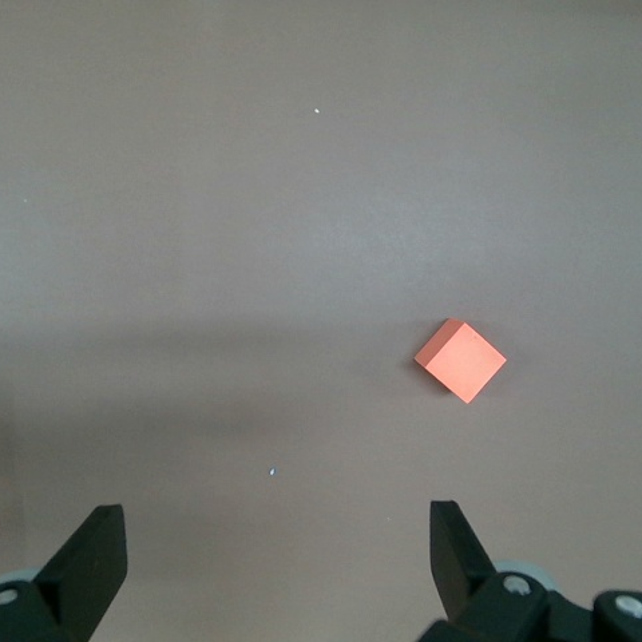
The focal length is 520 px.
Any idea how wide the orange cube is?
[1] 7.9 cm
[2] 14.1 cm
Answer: 1
